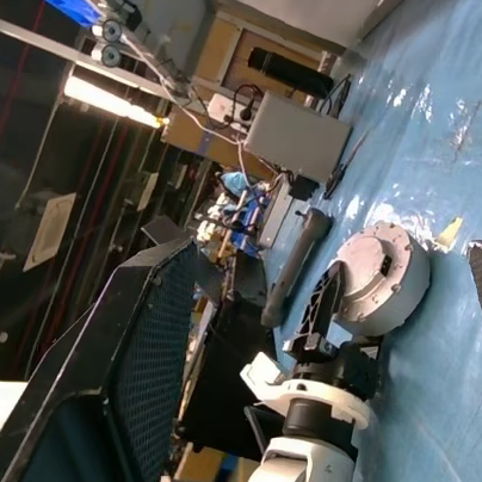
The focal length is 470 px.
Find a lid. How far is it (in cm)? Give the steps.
Pixel: (379, 258)
Edges: (339, 324), (412, 236)
Size in pixels = sqrt((412 - 339)**2 + (324 - 236)**2) = 114 px
Real size ~ 8.6 cm
Depth = focal length * real size / size in pixels = 470 * 8.6 / 114 = 35.5 cm
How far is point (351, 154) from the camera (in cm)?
66.7
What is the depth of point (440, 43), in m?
0.483
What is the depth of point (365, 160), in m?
0.596
